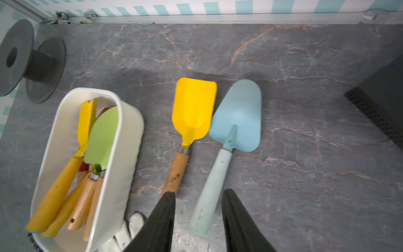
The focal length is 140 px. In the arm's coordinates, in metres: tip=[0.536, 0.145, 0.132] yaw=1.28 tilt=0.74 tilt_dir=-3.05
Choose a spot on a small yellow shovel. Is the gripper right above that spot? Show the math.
Small yellow shovel: pixel (194, 106)
Where the gripper would land: (222, 178)
Offset right in the image ≈ -0.044 m
Offset up in the image ≈ 0.098 m
Image right, in the arm's axes = (cos(yaw), sin(yaw)) = (cos(1.28), sin(1.28)) = (0.287, 0.958)
Image up, in the arm's axes = (-sin(yaw), cos(yaw)) = (-0.958, 0.287)
Move = offset right × image right + offset up × image up = -0.044 × (0.287, 0.958) + 0.098 × (-0.958, 0.287) = (-0.107, -0.014) m
New position = tip + move = (0.536, 0.145) + (-0.107, -0.014) = (0.429, 0.131) m
Length of the move = √((-0.107)² + (-0.014)²) = 0.108 m
Lined up (within 0.02 m)? 0.108 ≥ 0.02, so no
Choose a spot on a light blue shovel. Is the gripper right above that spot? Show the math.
Light blue shovel: pixel (237, 117)
Where the gripper would land: (222, 178)
Offset right in the image ≈ 0.023 m
Offset up in the image ≈ 0.078 m
Image right, in the arm's axes = (cos(yaw), sin(yaw)) = (cos(1.28), sin(1.28)) = (0.287, 0.958)
Image up, in the arm's axes = (-sin(yaw), cos(yaw)) = (-0.958, 0.287)
Move = offset right × image right + offset up × image up = 0.023 × (0.287, 0.958) + 0.078 × (-0.958, 0.287) = (-0.068, 0.044) m
New position = tip + move = (0.536, 0.145) + (-0.068, 0.044) = (0.468, 0.189) m
Length of the move = √((-0.068)² + 0.044²) = 0.081 m
Lined up (within 0.02 m)? 0.081 ≥ 0.02, so no
